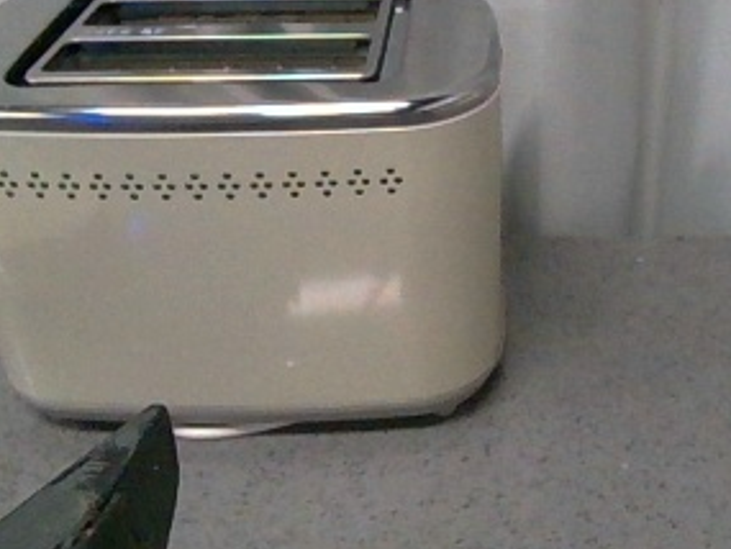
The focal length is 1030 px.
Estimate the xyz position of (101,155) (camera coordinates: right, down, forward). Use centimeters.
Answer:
(-10.6, -4.9, 42.6)

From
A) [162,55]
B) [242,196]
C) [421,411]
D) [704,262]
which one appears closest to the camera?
[242,196]

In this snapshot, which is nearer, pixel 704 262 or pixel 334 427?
pixel 334 427

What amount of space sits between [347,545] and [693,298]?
25.9cm

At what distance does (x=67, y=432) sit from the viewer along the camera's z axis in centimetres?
53.1

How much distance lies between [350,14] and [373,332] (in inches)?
6.11

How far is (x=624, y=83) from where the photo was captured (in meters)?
0.623

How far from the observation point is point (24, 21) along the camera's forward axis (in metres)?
0.501

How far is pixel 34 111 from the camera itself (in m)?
0.421

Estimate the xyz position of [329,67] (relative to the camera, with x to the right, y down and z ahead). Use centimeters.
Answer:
(-1.5, -8.8, 43.5)

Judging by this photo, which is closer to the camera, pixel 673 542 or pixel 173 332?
pixel 673 542

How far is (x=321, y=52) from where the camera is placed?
45.1cm

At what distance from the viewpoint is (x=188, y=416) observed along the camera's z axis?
1.661ft

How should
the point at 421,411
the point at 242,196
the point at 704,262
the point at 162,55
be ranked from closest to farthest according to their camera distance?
1. the point at 242,196
2. the point at 162,55
3. the point at 421,411
4. the point at 704,262

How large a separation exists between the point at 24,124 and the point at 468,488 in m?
0.248

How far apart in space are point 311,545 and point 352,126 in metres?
0.183

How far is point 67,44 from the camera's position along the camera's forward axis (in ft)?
1.553

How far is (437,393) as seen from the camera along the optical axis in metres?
0.492

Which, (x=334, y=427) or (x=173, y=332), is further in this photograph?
(x=334, y=427)

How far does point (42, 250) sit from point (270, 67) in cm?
12.6

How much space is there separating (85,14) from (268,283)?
16.6cm

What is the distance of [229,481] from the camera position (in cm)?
49.4

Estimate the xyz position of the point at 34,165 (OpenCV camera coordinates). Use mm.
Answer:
(-134, -45, 433)
